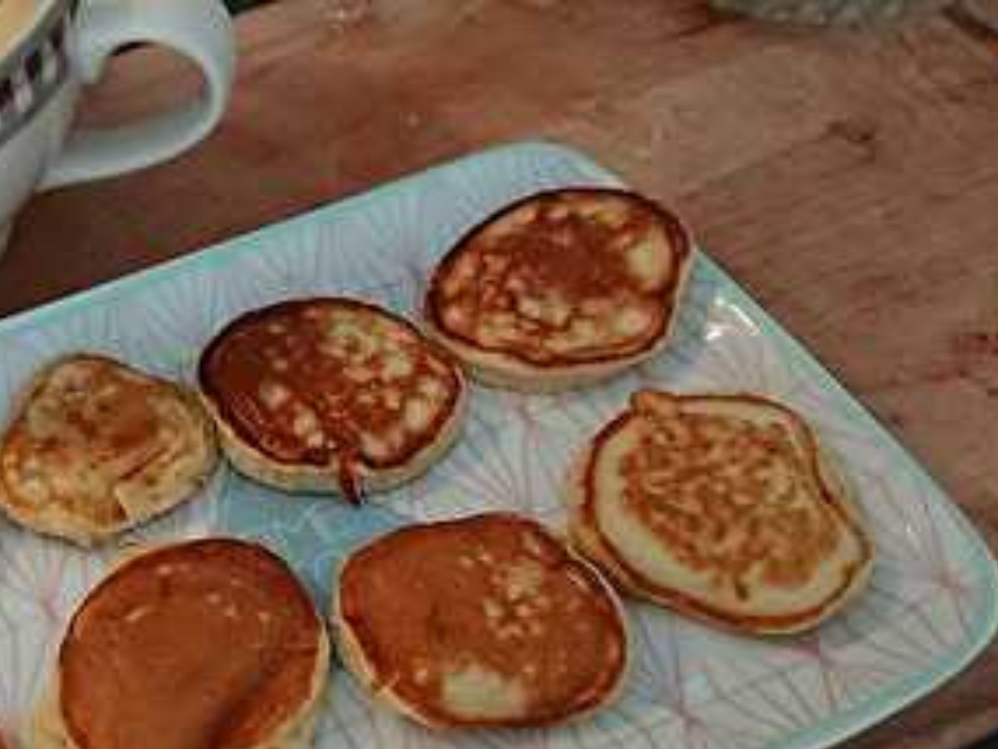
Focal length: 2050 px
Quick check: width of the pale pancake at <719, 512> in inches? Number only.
2.8
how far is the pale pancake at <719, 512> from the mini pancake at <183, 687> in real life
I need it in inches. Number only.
5.3
